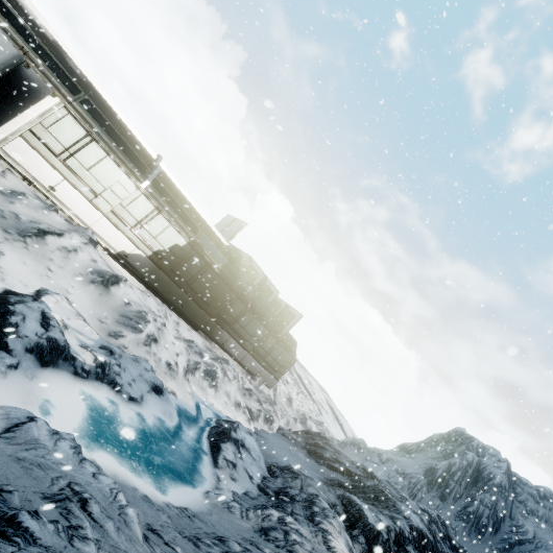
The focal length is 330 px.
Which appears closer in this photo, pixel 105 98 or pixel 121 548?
pixel 121 548

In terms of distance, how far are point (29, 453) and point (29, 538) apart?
88.7 inches

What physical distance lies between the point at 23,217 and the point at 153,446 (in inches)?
286

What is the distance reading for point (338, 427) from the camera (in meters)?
46.0

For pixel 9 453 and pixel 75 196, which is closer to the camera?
pixel 9 453

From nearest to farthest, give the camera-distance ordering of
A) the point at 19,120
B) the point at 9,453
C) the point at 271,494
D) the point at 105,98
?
the point at 9,453
the point at 271,494
the point at 19,120
the point at 105,98

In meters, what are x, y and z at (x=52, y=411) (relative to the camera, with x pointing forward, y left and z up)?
(5.61, 3.53, -2.14)

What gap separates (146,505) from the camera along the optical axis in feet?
16.7

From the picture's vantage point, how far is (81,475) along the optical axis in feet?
14.0

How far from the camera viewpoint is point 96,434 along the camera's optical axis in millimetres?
6315

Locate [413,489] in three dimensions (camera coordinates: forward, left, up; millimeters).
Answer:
(26663, -11131, -17174)

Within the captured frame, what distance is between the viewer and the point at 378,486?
13984 millimetres

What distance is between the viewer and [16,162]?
12.1m

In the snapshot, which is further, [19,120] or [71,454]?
[19,120]

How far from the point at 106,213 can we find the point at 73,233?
3008mm

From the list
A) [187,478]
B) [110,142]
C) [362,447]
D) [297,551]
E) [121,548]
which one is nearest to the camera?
[121,548]

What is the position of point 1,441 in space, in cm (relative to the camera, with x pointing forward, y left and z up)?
(408, 312, -189)

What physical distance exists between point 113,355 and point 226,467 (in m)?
4.09

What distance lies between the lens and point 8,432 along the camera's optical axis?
4.25m

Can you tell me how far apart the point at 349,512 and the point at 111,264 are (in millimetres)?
12164

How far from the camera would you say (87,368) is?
7.04m

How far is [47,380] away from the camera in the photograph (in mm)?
6006

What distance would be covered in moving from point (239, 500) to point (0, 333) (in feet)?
19.1
